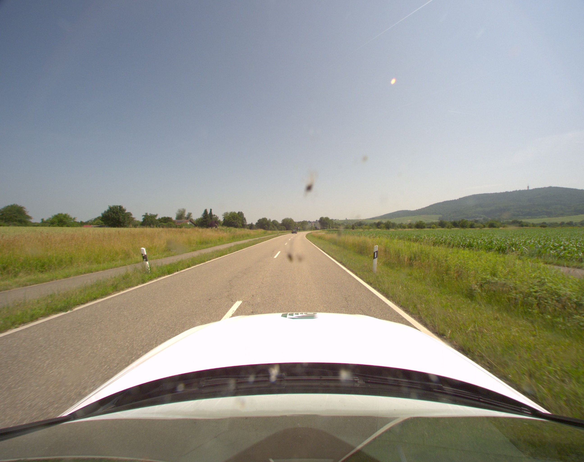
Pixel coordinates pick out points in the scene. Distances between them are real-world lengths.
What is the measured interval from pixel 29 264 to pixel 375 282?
13.1 m

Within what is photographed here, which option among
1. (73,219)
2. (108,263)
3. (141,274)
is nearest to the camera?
(141,274)

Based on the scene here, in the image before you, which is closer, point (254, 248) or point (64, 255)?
point (64, 255)

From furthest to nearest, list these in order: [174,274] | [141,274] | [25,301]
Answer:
[174,274], [141,274], [25,301]

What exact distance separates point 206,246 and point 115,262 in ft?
36.3

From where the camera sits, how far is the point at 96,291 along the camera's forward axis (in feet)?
17.2

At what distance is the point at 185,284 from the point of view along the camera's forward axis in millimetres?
6363

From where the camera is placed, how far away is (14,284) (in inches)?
278

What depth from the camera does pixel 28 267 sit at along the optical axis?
866 cm

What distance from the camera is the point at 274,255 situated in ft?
44.4

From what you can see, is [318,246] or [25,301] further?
[318,246]

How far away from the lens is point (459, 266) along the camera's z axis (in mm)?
7065

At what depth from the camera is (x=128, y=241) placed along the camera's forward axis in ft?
49.6

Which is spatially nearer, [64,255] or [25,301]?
[25,301]

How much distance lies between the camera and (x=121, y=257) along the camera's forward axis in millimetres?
12993

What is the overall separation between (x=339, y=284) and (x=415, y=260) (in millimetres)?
4639

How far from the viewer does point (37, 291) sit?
651 cm

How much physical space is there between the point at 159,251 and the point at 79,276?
7.97m

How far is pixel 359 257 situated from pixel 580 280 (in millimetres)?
7574

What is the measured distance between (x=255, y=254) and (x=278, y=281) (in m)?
8.04

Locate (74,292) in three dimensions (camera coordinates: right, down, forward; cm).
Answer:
(-575, 160, 568)

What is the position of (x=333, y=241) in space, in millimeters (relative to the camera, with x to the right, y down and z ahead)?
(4224, 1336, 24824)

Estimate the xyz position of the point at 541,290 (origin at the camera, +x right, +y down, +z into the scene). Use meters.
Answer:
(4.77, 1.17, 4.26)
